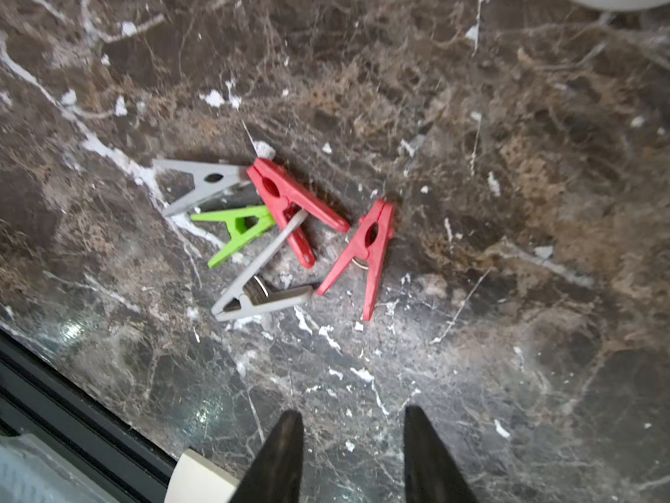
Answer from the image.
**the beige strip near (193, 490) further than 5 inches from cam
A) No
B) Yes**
B

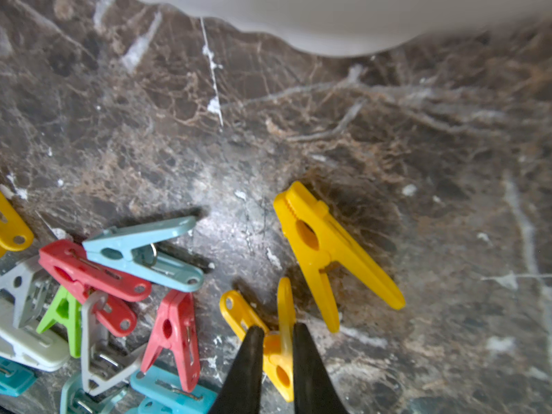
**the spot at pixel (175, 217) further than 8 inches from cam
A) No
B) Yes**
A

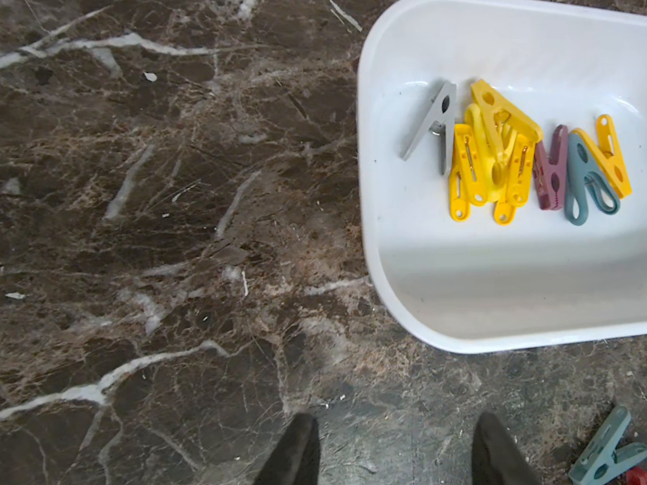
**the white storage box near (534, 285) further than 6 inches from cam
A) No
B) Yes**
B

